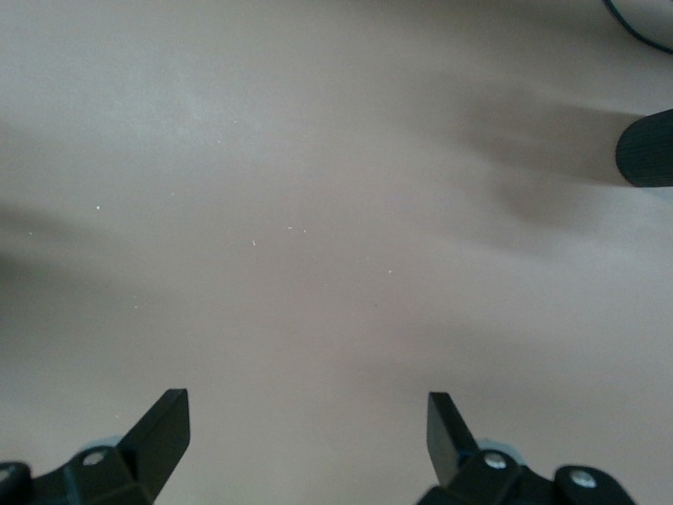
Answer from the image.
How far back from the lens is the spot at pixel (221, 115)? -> 54.8 cm
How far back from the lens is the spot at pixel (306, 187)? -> 56.0 cm
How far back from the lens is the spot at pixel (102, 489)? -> 9.6 cm
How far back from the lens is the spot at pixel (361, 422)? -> 60.2 cm
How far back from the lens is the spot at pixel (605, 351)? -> 58.8 cm
